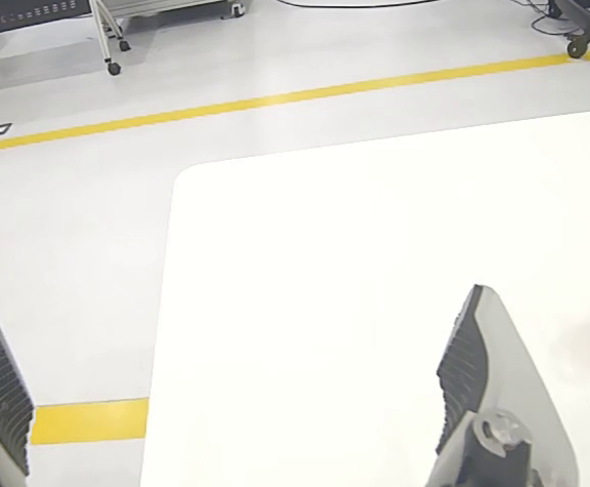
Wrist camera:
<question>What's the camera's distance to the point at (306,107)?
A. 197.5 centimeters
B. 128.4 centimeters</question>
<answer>A.</answer>
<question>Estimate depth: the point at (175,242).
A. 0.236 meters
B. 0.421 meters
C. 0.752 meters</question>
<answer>B.</answer>
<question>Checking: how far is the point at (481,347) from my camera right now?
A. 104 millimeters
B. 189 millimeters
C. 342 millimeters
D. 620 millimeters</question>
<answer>A.</answer>
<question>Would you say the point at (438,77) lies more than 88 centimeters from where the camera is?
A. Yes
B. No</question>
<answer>A.</answer>
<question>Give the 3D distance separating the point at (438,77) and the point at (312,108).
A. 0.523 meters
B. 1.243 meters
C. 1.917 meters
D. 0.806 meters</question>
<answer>A.</answer>
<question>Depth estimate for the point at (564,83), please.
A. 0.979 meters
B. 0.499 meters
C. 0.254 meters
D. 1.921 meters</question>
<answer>D.</answer>
